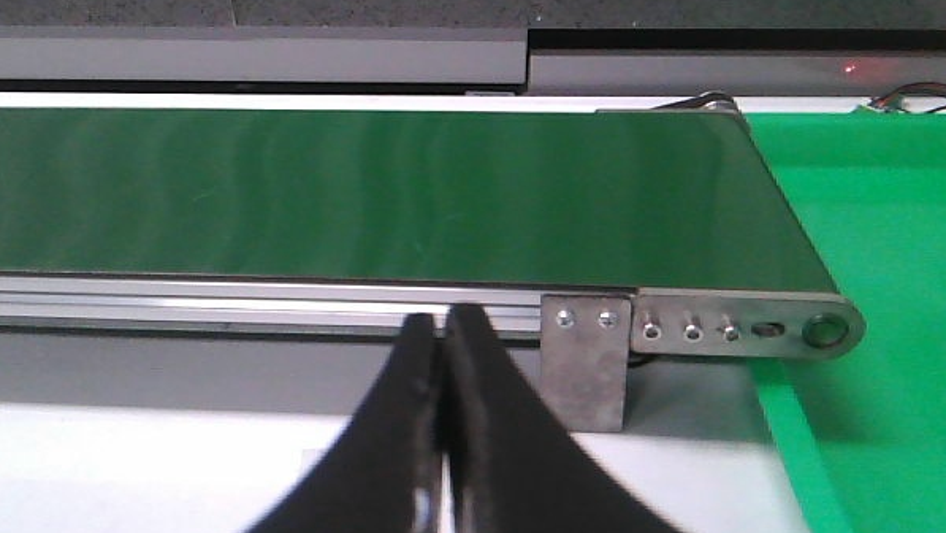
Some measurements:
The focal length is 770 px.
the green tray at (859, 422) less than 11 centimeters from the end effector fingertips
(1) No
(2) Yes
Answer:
(1)
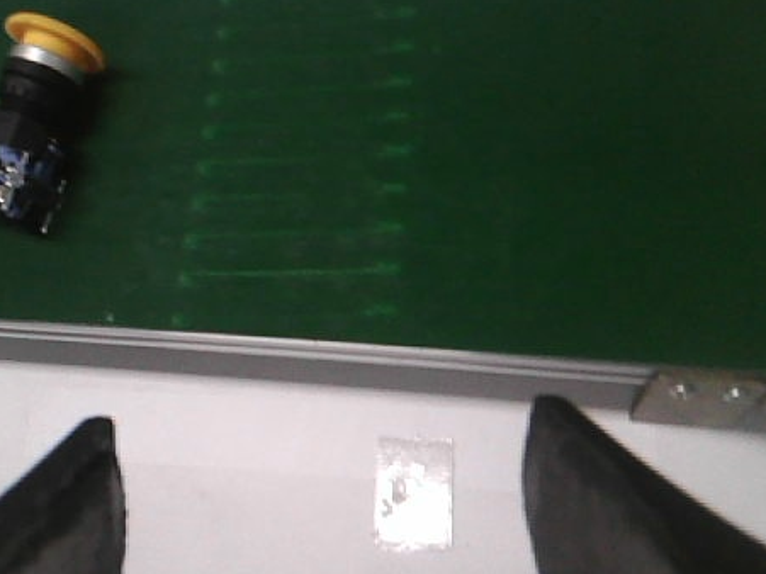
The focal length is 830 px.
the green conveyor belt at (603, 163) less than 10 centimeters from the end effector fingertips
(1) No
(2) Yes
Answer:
(1)
